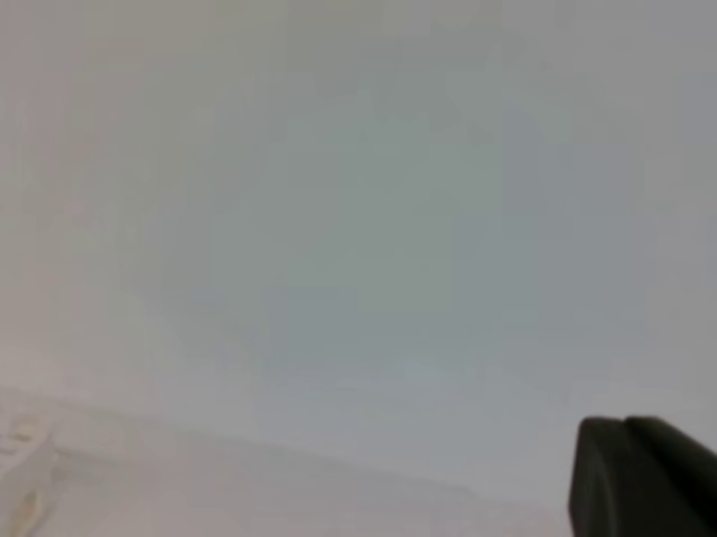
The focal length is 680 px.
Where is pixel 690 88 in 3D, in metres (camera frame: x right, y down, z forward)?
(0.227, -0.132, 0.453)

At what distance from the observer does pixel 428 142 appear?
1.570 ft

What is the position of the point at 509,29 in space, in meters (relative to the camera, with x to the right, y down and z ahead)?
(0.107, -0.171, 0.452)

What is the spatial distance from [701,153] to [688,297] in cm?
10.2

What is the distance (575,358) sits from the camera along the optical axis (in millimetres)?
516

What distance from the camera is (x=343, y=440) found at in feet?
1.827

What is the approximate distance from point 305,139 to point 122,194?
147mm

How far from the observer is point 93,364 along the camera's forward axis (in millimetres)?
560

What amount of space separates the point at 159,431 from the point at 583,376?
33.8cm

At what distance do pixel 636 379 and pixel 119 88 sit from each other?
437 mm

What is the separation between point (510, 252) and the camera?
496 mm

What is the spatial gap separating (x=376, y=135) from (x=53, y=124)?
0.243 metres

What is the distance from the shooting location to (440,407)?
1.771 ft

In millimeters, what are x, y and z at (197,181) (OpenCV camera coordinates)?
(-110, -79, 507)

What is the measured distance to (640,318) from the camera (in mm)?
501

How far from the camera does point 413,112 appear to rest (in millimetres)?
474

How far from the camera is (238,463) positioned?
21.33 inches

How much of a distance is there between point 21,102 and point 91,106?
2.23 inches
